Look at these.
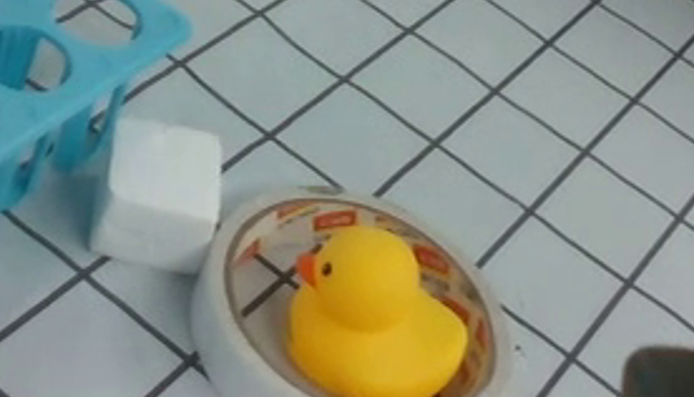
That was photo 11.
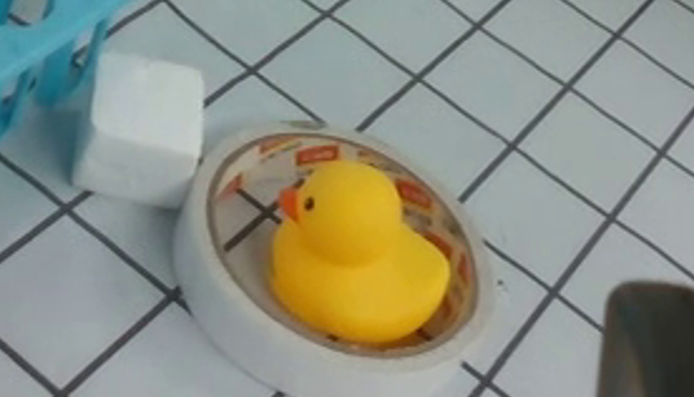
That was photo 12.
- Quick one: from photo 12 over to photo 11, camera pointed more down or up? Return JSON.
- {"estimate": "up"}
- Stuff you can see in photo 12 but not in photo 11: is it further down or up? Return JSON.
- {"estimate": "down"}
